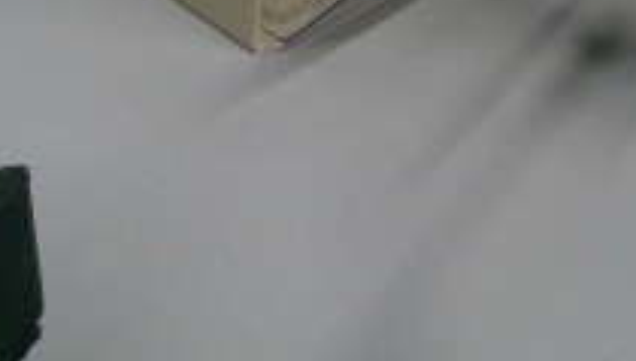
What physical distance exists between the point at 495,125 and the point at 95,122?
0.525ft

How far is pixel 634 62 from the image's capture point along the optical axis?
1.188ft

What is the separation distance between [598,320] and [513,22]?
18.9 cm

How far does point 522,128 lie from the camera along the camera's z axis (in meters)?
0.281

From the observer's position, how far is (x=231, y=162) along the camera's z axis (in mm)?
214

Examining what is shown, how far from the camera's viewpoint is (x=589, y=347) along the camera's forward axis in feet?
0.673

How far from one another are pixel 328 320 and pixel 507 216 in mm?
88

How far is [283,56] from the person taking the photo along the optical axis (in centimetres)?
26.5

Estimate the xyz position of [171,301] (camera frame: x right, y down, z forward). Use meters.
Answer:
(-0.038, 0.031, 0.172)

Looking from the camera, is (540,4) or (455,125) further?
(540,4)

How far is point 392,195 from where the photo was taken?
22.6 centimetres

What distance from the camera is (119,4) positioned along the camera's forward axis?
25.5 cm

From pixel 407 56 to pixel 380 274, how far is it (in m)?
0.128

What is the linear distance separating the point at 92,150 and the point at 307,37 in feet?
0.350

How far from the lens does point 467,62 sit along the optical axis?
307 mm

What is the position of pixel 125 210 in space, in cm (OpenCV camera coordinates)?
(-5.5, 0.9, 18.8)

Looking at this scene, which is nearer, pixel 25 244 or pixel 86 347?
pixel 25 244

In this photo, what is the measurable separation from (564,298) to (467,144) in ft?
0.234

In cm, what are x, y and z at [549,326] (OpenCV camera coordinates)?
(7.1, 4.4, 20.6)

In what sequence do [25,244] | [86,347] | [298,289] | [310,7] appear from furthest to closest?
[310,7] > [298,289] > [86,347] > [25,244]

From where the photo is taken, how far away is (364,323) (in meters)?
0.186

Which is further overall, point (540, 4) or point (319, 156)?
point (540, 4)

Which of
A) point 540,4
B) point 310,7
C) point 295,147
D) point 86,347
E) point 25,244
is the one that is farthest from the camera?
point 540,4
